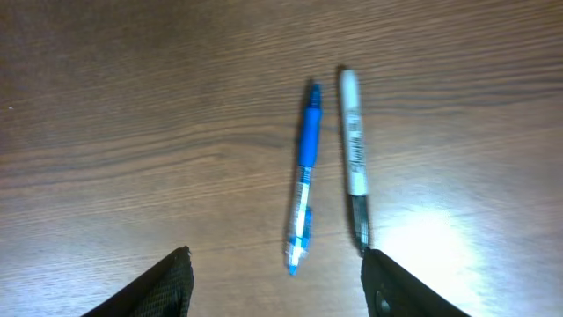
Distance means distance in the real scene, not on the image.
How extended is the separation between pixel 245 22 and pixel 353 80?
3.36 inches

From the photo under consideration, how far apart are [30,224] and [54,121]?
92mm

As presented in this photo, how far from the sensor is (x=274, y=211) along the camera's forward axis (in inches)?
8.73

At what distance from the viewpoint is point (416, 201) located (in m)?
0.214

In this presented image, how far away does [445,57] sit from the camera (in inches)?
7.73

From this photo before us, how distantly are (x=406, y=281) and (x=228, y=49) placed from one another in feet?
0.606

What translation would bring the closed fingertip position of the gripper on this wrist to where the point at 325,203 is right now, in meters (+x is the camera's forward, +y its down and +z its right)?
(0.124, 0.001, 0.036)

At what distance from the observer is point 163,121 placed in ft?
0.705

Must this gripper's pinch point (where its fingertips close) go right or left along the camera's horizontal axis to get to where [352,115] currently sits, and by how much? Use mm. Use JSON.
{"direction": "right", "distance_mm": 50}

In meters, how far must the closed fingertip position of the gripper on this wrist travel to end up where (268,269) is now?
0.147

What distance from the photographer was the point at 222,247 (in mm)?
229

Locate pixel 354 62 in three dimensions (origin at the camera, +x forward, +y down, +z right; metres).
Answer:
(0.200, -0.066, 0.053)

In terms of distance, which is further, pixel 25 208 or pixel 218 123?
pixel 25 208

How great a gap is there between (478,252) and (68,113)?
13.16 inches

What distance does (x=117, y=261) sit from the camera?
9.32 inches

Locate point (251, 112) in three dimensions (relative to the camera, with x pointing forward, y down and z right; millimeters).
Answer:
(210, -33, -20)

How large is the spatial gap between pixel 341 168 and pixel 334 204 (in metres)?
0.029

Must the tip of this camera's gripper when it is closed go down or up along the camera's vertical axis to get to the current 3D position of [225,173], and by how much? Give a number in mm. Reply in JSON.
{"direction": "up", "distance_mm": 23}

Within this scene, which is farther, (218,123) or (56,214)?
(56,214)

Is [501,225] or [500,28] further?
[501,225]

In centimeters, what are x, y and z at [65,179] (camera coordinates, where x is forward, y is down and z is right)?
(22.7, 1.7, -17.1)

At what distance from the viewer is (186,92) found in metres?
0.210

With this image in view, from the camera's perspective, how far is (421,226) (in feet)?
0.714

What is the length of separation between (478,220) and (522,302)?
3.09 inches

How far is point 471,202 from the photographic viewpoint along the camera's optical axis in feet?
0.697
